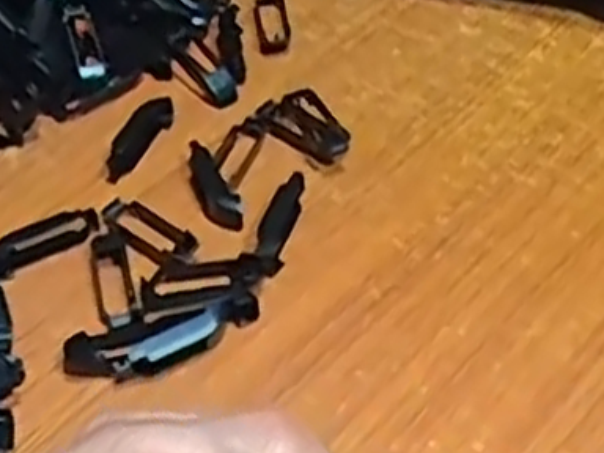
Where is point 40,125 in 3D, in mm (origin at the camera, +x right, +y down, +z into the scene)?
(-140, -54, 561)

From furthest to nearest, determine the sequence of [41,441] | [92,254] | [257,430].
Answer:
[92,254] > [41,441] > [257,430]

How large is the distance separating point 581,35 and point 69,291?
0.314 metres

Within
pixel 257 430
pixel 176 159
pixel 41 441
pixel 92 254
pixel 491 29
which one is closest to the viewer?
pixel 257 430

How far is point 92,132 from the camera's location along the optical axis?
555mm

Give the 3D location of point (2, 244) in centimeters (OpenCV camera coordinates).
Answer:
(-14.2, 0.9, 49.9)

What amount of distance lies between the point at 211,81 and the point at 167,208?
9.5 cm

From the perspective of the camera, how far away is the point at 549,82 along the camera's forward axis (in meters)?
0.569

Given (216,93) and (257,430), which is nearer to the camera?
(257,430)

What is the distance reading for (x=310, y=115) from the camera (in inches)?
21.43

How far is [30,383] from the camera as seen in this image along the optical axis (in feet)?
1.503

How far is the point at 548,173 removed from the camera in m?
0.526

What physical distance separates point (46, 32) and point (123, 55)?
0.045 metres

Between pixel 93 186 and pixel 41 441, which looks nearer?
pixel 41 441

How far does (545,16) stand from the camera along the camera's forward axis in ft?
1.996

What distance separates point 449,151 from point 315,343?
0.450ft

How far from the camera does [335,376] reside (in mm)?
453

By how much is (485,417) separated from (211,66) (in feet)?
0.834

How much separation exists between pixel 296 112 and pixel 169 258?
11.1cm

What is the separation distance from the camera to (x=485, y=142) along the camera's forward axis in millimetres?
544

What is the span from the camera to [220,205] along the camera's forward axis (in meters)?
0.506

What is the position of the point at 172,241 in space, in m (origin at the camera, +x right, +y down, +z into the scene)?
(-0.061, 0.007, 0.497)

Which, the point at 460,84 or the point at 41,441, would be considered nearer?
the point at 41,441
